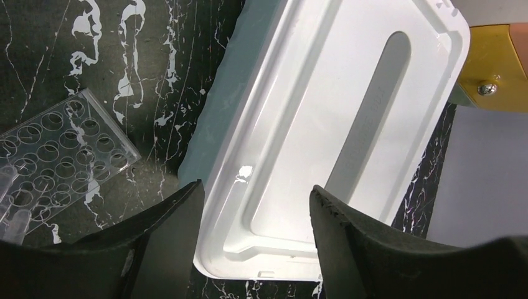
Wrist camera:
**Question:** With a tolerance of 0.05 m, is the gripper pointed at the white lid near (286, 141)? (Y/N)
**Answer:** Y

**Question:** How far away along the pointing direction is the white lid from the gripper fingertips? Answer in a sentence.
**Answer:** In the gripper's forward direction, the gap from the tips to the white lid measures 0.042 m.

